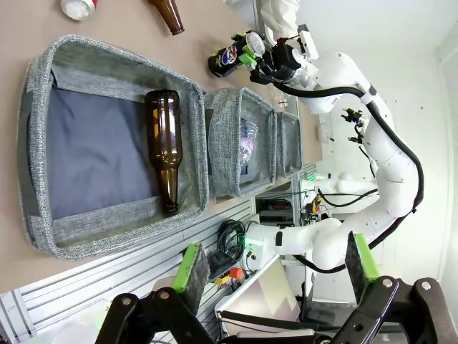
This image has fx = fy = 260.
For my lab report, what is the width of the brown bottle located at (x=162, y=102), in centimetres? 5.2
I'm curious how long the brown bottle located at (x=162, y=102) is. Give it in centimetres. 19.9
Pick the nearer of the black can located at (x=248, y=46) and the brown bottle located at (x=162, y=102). brown bottle
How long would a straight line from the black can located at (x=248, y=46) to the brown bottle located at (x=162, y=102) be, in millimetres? 247
